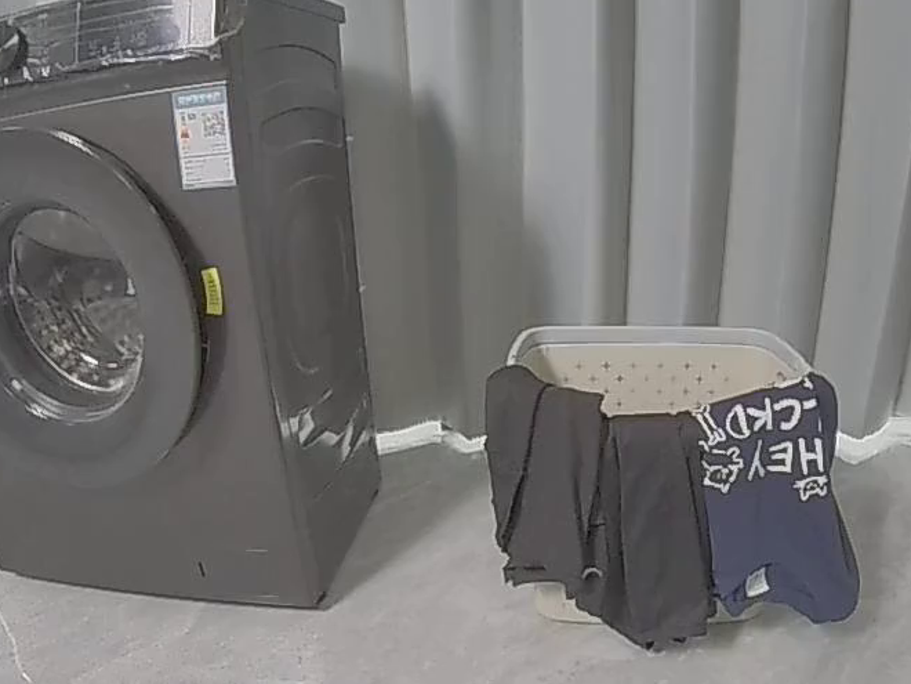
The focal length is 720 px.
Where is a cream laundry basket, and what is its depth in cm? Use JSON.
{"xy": [637, 366], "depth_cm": 105.4}
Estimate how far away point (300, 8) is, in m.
0.856
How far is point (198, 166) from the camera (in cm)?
73.4
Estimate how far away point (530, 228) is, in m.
1.350
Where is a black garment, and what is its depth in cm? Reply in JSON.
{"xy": [544, 433], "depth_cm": 80.8}
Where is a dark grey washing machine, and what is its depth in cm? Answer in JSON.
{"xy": [122, 219], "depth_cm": 73.2}
